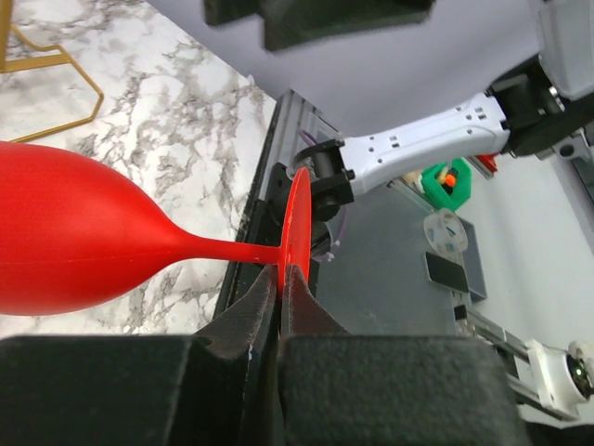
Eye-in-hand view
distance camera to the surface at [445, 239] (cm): 85
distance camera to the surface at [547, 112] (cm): 39
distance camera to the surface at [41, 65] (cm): 38
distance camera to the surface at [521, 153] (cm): 43
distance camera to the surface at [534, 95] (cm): 40
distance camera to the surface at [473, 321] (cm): 78
